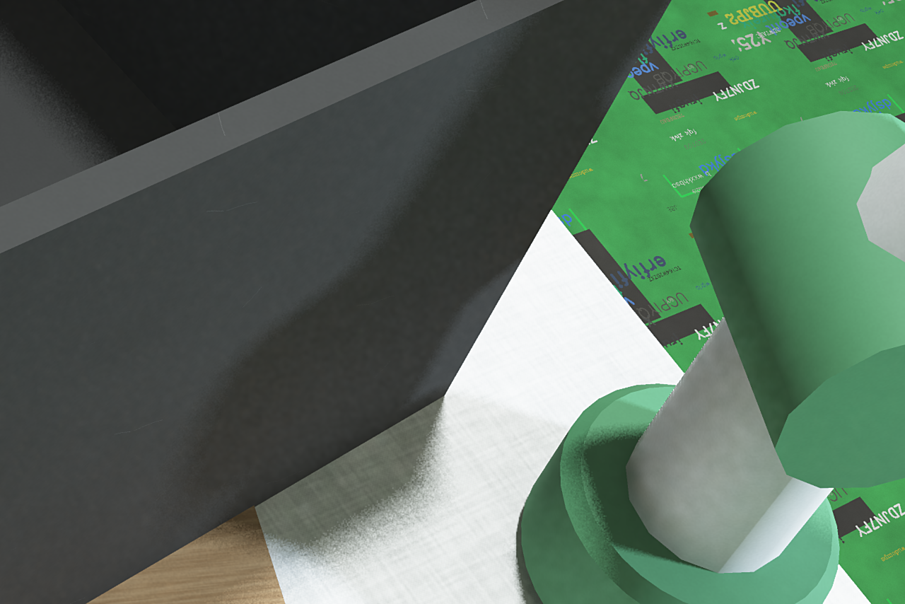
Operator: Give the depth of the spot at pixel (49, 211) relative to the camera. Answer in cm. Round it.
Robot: 40 cm
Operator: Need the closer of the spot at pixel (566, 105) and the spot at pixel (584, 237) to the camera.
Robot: The spot at pixel (566, 105)
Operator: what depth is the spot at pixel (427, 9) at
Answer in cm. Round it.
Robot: 57 cm
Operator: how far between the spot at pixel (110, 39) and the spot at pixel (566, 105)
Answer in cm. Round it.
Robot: 18 cm
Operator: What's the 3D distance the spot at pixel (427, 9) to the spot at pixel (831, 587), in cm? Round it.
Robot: 18 cm
